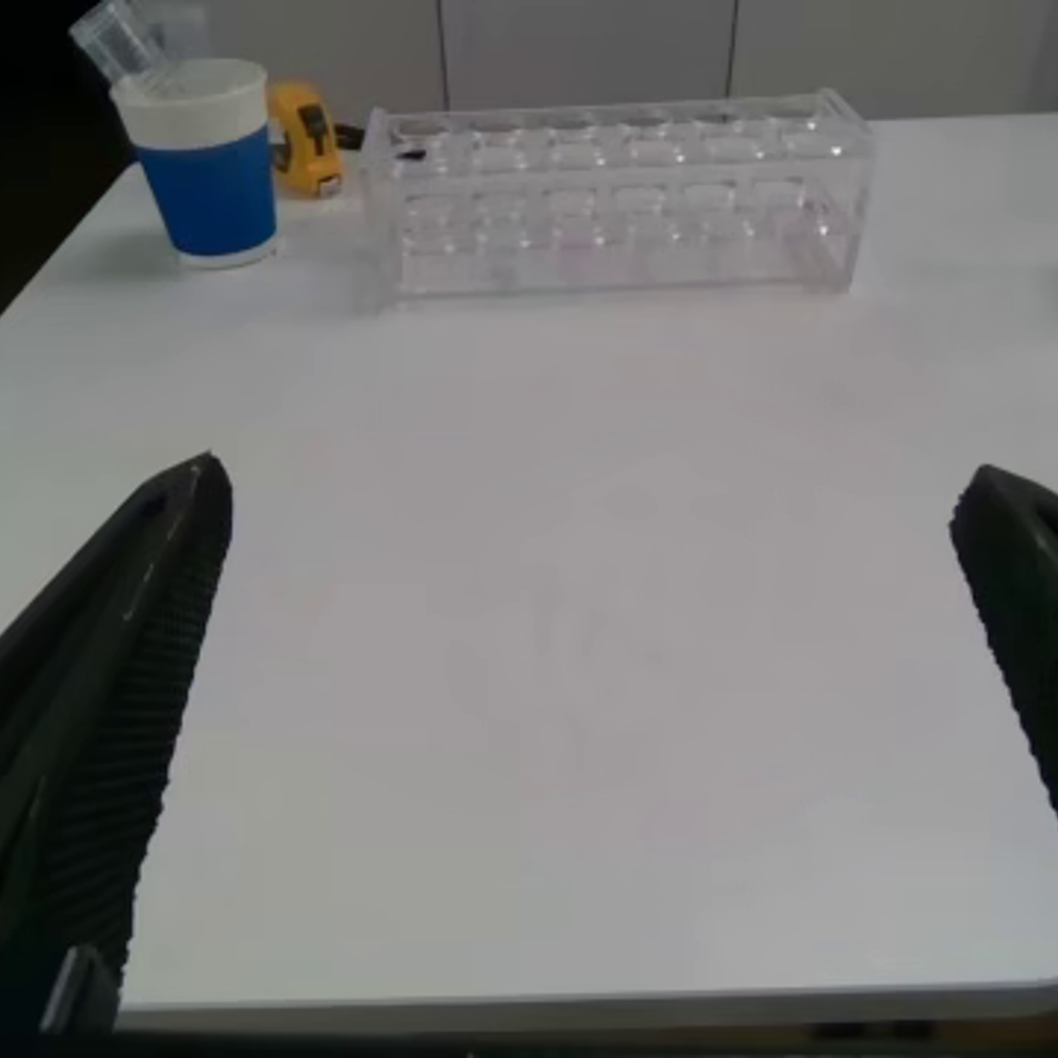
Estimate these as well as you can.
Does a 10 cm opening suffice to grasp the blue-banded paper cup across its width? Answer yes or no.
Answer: Yes.
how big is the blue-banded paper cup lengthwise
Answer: Approx. 10.6 cm.
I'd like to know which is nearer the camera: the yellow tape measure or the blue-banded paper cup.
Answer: The blue-banded paper cup.
